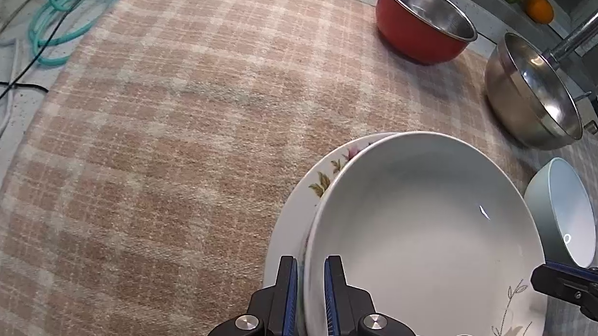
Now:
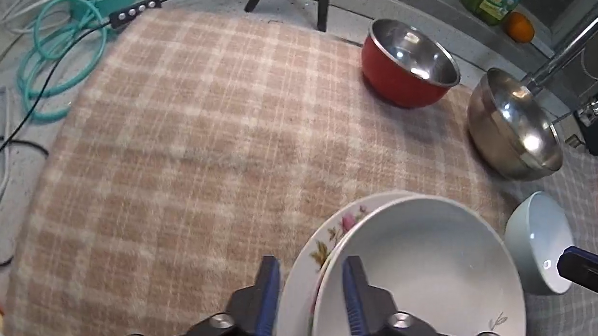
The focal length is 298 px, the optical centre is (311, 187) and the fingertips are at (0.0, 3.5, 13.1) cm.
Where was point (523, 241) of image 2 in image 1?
[546, 206]
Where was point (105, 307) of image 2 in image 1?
[83, 239]
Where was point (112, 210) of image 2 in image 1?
[105, 140]
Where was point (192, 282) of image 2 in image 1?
[178, 214]
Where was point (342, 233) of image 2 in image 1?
[345, 164]
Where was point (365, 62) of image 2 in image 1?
[379, 15]
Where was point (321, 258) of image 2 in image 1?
[321, 190]
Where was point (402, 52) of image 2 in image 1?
[417, 9]
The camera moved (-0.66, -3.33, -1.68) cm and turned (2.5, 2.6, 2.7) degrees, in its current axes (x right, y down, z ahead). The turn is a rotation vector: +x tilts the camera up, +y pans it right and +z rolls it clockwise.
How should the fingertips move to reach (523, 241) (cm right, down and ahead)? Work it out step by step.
In image 1: (546, 206)
Lens distortion: too large to triangulate
Depth by eye ≈ 20.7 cm
Right of the camera ≈ 18.4 cm
Down from the camera ≈ 4.7 cm
From the fingertips = (right, down, depth) − fingertips = (18.4, 4.7, 20.7) − (0.0, 3.5, 13.1) = (18.4, 1.2, 7.6) cm
Between the fingers? no
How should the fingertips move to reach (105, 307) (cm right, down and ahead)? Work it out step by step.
In image 1: (83, 239)
Lens distortion: significant, but it mostly cancels in the depth
Without the rotation = (83, 239) rotated by (-2.5, -2.6, -2.7) degrees = (62, 266)
Disparity in x = 62 − 105 = -43 px
Pixels from centre = 62 − 311 = -249 px
Depth = (focal length × move right − pixels from centre × move ahead) ÷ disparity = (298 × (-0.66) − (-249) × (-1.68)) ÷ (-43) = (-196.68 − 418.32) ÷ (-43) = -615 ÷ (-43) = 14.3 cm
Right of the camera ≈ -12.9 cm
Down from the camera ≈ 7.5 cm
From the fingertips = (right, down, depth) − fingertips = (-12.9, 7.5, 14.3) − (0.0, 3.5, 13.1) = (-12.9, 4.0, 1.2) cm
Between the fingers? no
